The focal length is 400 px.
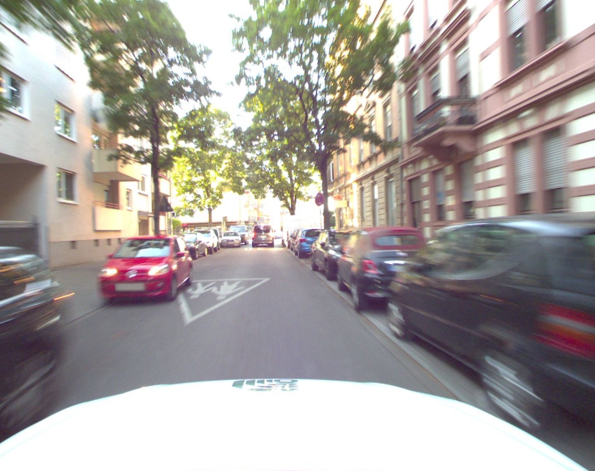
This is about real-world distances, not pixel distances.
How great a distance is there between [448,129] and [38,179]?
1470cm

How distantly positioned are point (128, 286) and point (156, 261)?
846 millimetres

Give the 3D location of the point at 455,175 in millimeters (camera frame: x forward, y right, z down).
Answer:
(14290, 5299, -2029)

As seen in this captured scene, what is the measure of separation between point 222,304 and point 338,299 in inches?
98.1

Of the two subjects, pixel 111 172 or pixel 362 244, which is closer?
pixel 362 244

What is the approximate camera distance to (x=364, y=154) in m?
26.0

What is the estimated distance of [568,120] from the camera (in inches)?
355

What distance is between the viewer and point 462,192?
14221 mm

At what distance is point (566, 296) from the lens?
9.41 feet

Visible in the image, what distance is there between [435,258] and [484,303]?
46.1 inches

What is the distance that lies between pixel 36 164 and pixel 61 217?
2505 millimetres

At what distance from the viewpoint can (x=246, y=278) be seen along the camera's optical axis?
12.3m

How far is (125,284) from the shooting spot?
821cm

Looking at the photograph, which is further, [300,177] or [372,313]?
[300,177]

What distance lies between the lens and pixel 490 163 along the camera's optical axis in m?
12.0

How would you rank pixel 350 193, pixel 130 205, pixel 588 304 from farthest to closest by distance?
pixel 350 193
pixel 130 205
pixel 588 304

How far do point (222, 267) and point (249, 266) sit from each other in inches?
45.5

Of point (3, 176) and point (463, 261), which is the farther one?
point (3, 176)

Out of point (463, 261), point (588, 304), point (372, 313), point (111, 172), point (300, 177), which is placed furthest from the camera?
point (300, 177)

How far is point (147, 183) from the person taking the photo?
93.5 ft

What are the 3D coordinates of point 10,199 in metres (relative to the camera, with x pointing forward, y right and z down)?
(14.55, -11.14, -1.36)

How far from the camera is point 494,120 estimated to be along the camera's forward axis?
37.3ft

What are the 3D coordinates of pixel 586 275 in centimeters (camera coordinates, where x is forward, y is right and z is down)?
(308, 203, 27)
